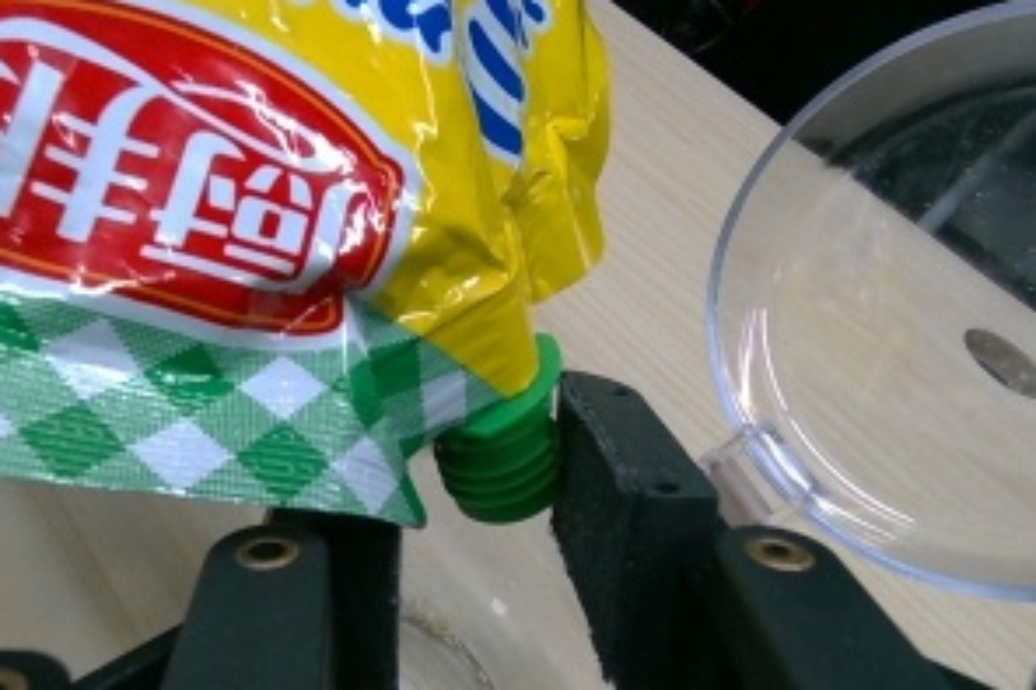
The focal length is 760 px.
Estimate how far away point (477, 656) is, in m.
0.21
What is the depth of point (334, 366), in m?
0.07
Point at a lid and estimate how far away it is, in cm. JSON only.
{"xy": [932, 274], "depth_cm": 12.2}
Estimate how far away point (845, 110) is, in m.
0.12
